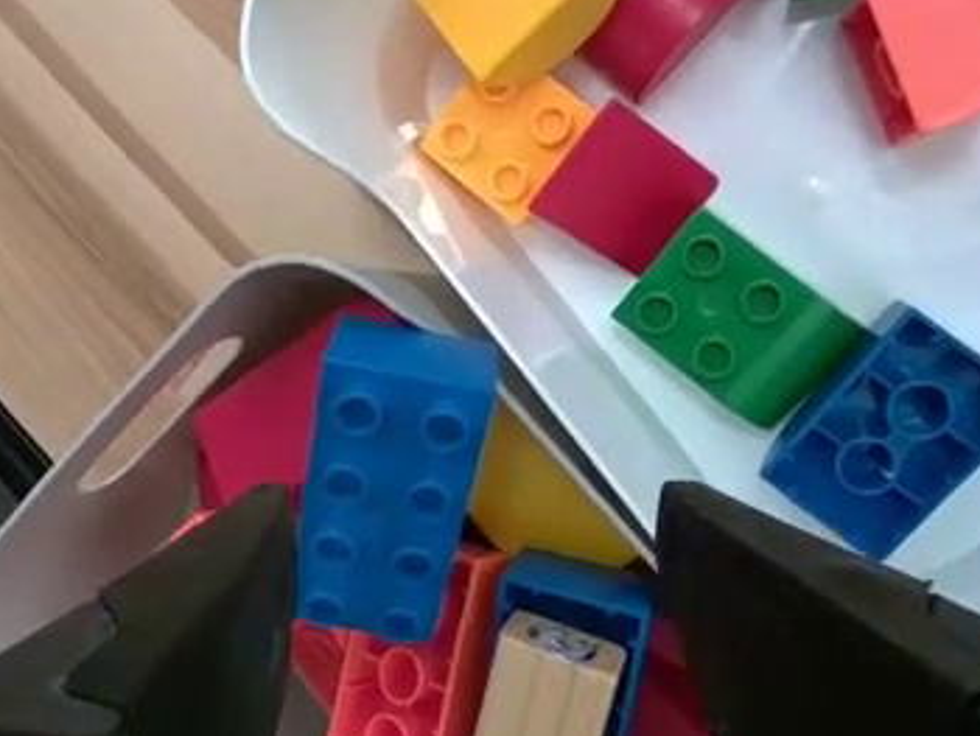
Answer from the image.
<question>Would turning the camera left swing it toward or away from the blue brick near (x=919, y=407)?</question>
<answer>away from</answer>
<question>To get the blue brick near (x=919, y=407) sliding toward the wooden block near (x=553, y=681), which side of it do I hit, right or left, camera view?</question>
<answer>right</answer>
